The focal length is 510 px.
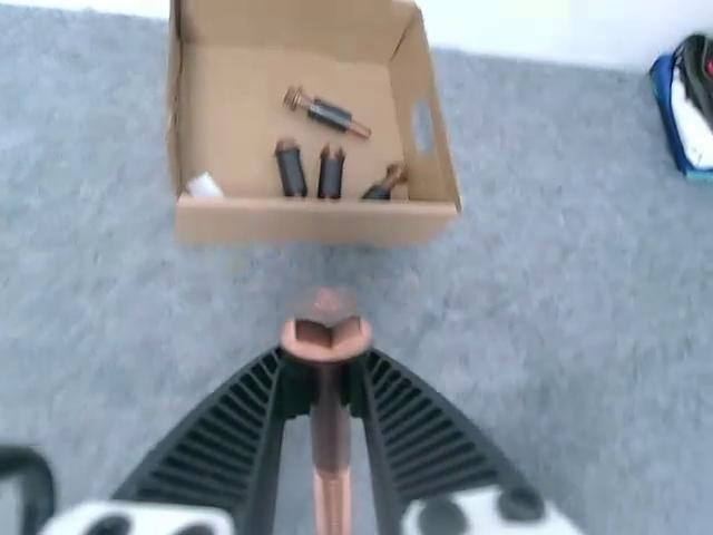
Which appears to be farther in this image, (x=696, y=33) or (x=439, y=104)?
(x=696, y=33)

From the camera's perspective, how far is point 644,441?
1.372 ft

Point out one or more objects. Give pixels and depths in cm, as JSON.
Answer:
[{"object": "copper bolt", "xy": [332, 457], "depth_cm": 13.7}]

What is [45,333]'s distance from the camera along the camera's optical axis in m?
0.267

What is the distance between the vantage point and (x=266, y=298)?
31.2 centimetres

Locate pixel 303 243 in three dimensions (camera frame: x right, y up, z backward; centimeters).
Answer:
(-2.8, 1.4, -32.3)

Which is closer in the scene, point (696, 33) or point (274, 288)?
point (274, 288)

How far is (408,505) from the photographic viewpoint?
0.076m

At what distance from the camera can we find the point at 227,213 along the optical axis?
0.300 metres

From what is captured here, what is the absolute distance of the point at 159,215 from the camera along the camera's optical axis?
0.293m

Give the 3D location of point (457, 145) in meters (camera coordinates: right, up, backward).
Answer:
(0.081, 0.088, -0.373)

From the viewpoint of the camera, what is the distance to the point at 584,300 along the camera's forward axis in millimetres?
405

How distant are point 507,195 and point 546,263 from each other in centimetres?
6.2

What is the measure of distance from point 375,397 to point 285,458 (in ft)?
0.756

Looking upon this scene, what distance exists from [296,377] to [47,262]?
0.213 meters

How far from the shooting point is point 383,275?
0.343 metres

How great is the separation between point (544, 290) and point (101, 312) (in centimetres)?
30.7
